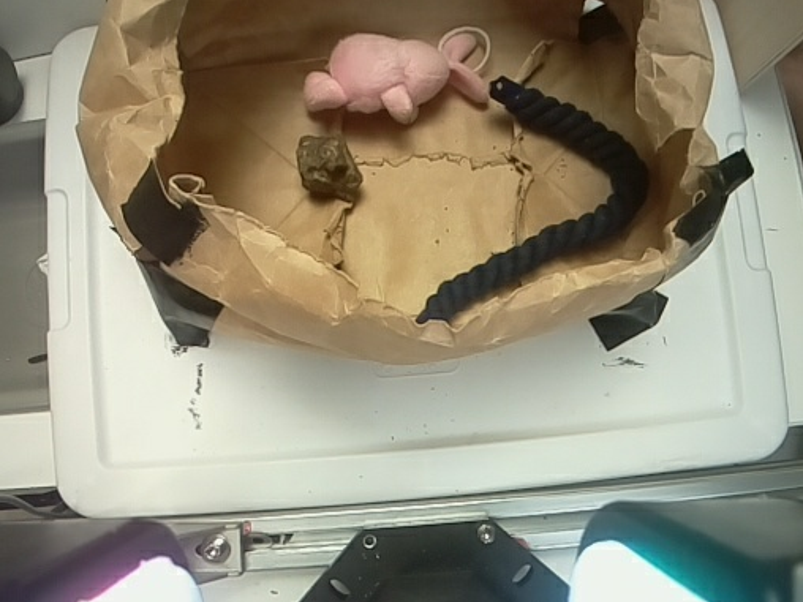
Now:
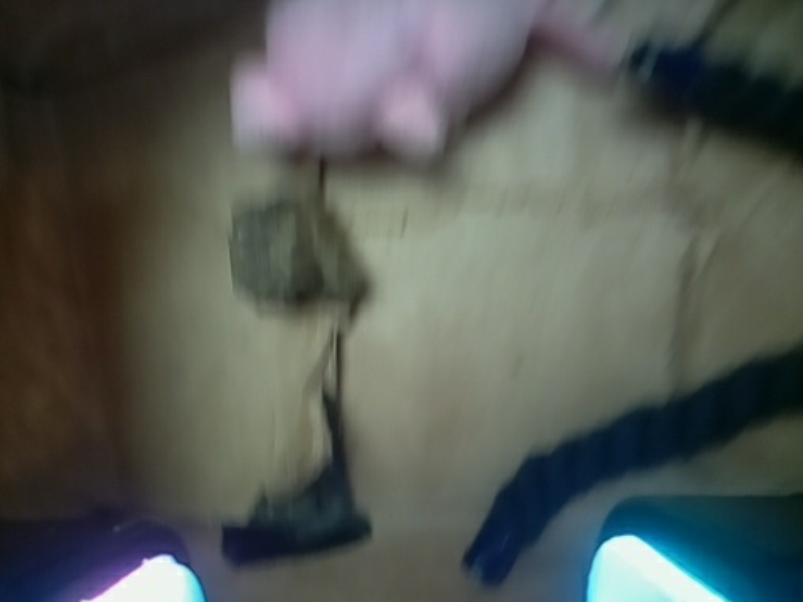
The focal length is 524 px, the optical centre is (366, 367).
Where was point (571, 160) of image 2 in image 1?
[465, 140]
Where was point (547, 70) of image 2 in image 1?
[455, 99]
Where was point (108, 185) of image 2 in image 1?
[213, 128]
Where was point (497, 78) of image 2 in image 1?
[434, 92]
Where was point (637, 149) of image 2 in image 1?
[496, 138]
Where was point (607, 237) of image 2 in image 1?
[482, 177]
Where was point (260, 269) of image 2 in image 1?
[317, 160]
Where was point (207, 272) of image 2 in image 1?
[270, 179]
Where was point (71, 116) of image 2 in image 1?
[196, 88]
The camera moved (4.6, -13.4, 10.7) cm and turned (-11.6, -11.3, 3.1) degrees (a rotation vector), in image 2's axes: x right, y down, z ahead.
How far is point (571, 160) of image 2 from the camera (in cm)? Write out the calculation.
Match in image 1: (465, 140)
Lens distortion: small
Corrected for the turn = (465, 140) rotated by (11.6, 11.3, -3.1) degrees = (580, -30)
Disparity in y = -30 − 160 = -190 px
Pixels from centre = -30 − 367 = -397 px
Depth = (focal length × move down − pixels from centre × move ahead) ÷ disparity = (524 × (-13.4) − (-397) × 10.7) ÷ (-190) = (-7021.6 − (-4247.9)) ÷ (-190) = -2773.7 ÷ (-190) = 14.6 cm
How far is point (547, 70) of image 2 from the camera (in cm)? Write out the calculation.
Match in image 1: (455, 99)
Lens distortion: too large to triangulate
Depth by eye ≈ 14.0 cm
